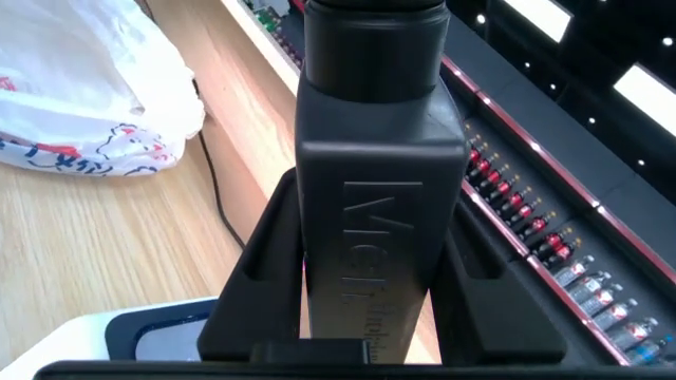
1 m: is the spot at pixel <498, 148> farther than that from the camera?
Yes
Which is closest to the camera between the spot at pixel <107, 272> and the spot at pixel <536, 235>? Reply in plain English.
The spot at pixel <107, 272>.
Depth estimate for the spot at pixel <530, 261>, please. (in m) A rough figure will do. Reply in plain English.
1.7 m or so.
